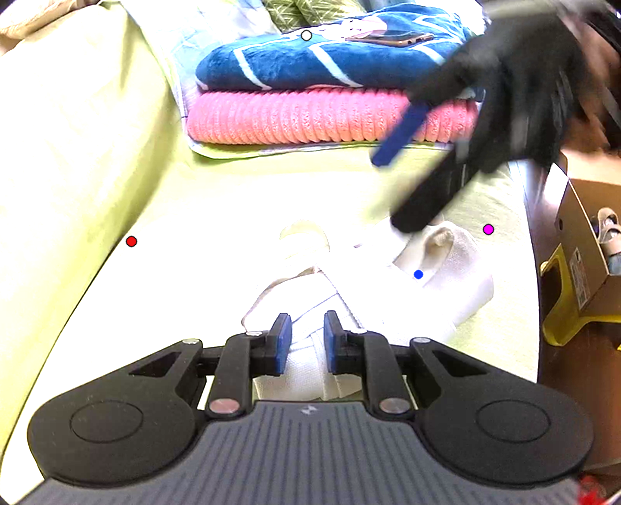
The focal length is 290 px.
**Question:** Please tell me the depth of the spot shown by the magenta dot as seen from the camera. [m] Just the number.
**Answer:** 0.248

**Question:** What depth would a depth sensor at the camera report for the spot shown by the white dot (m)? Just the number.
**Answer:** 0.410

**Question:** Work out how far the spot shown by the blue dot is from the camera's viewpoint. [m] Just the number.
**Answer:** 0.163

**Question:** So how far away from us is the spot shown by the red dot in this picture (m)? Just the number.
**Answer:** 0.415

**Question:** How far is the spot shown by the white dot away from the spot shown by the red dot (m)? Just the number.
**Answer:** 0.467

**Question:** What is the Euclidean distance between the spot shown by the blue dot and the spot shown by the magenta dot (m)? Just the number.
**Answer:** 0.145

